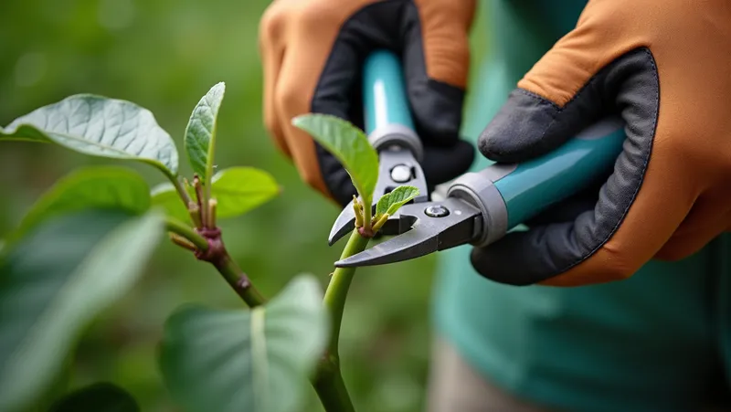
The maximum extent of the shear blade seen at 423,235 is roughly 6.7 cm.
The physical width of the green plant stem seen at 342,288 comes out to 0.8 cm.
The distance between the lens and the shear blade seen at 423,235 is 47.7 cm.
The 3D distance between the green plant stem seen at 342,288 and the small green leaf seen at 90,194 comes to 10.5 cm.
